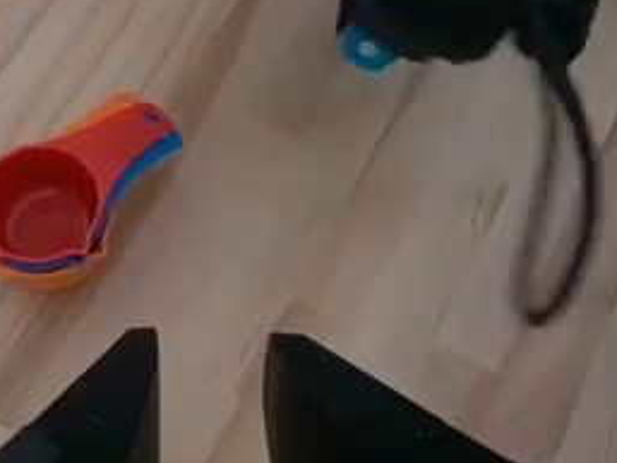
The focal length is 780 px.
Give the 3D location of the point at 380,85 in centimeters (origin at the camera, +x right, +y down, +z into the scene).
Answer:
(4.8, -10.5, 58.2)

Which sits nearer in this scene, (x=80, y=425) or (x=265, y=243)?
(x=80, y=425)

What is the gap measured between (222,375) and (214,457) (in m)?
0.050

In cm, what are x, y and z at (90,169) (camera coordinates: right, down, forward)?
(-12.9, -3.7, 44.4)

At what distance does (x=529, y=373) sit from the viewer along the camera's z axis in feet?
1.746

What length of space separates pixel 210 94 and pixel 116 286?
0.155 meters

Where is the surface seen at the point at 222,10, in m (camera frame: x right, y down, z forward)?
(-0.065, -0.163, 0.574)

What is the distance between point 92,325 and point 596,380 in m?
0.324

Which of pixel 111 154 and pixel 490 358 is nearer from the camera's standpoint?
pixel 111 154

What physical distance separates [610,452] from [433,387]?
115mm

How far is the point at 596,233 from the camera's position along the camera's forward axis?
22.65 inches

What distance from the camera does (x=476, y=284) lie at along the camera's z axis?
0.545 metres

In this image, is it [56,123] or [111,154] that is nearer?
[111,154]

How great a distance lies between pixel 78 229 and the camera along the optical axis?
1.529 ft

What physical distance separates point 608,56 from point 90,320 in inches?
16.91

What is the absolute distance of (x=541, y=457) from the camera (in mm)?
516

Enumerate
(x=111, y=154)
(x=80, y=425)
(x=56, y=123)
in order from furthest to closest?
(x=56, y=123) > (x=111, y=154) > (x=80, y=425)

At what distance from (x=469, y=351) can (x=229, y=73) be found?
24.9 centimetres

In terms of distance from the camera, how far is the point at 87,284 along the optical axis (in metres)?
0.484

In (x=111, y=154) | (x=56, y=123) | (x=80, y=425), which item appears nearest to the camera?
(x=80, y=425)

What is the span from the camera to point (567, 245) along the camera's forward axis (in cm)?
57.0

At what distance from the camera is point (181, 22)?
0.564 metres

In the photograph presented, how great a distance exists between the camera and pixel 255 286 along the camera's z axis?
1.670ft
